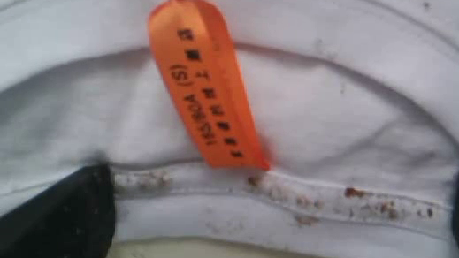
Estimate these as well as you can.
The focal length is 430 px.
What lateral correction lines the TCP up with the orange neck tag seen at (208,82), in m?
left by 0.018 metres
How should the TCP move vertically in its camera image, up or down, to point straight at the orange neck tag seen at (208,82)?
up
distance from fingertips to the stained ribbed collar seen at (292,199), in m?
0.003 metres
How far from the camera would you say the orange neck tag seen at (208,82) is, in m?
0.097 metres
